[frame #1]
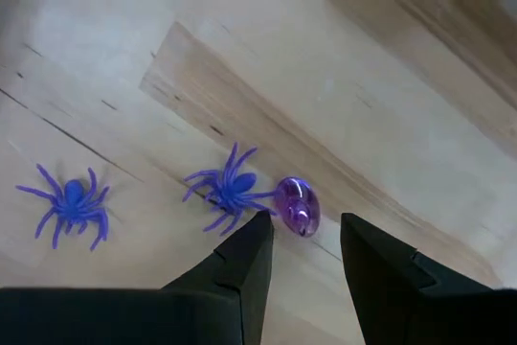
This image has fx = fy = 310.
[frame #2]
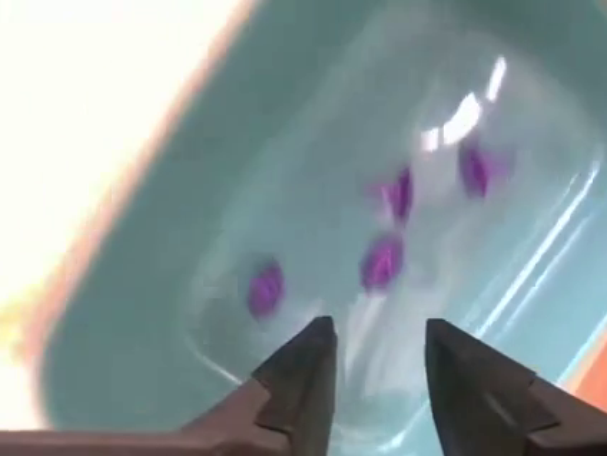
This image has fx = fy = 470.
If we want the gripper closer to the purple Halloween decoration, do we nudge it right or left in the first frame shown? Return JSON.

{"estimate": "left"}

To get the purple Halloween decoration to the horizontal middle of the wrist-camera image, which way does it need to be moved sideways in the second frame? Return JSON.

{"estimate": "left"}

